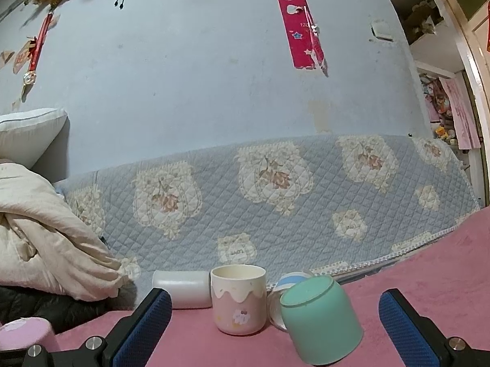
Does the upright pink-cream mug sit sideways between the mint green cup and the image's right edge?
No
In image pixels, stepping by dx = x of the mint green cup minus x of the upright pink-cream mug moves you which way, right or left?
Right
